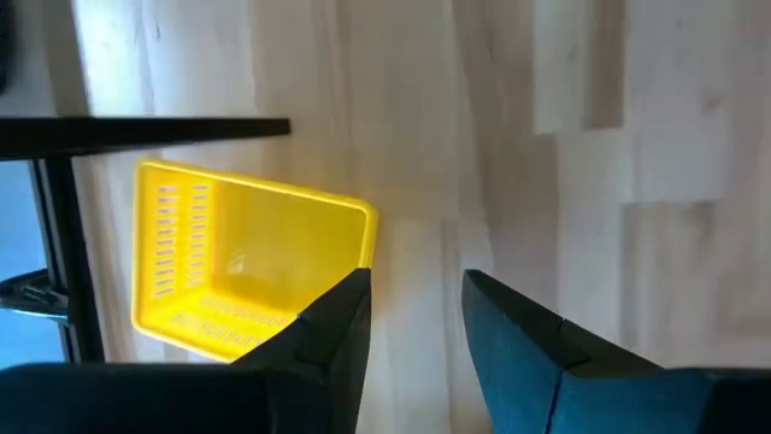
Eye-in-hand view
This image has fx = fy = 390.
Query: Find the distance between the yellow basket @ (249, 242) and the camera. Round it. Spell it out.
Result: Eleven inches.
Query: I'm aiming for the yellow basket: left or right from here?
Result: Left.
